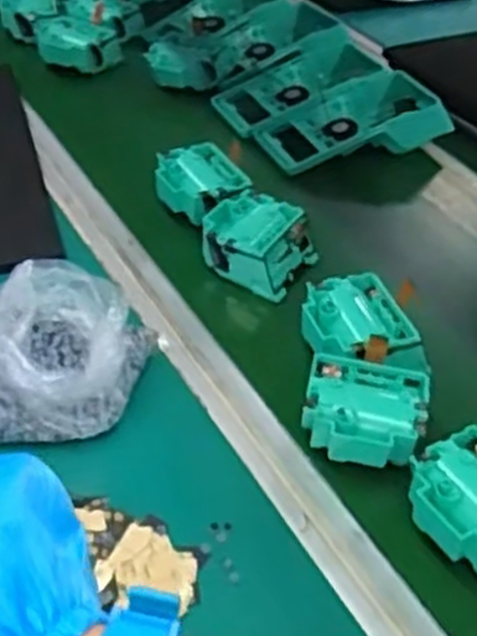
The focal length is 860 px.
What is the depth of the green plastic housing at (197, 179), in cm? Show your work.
Opposite edges: (162, 203), (226, 155)
Real size: about 6.9 cm
Size in pixels = sqrt((226 - 162)^2 + (203 - 155)^2) = 80 px
Depth = focal length * real size / size in pixels = 860 * 6.9 / 80 = 74.2 cm
